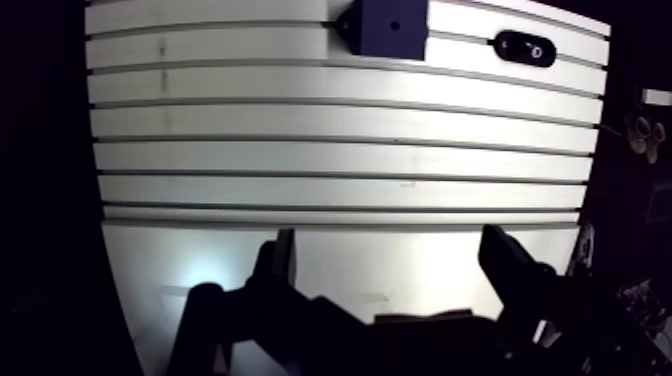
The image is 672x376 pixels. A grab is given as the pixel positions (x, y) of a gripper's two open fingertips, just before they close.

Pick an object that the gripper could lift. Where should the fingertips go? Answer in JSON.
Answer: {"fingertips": [[523, 71], [525, 27]]}

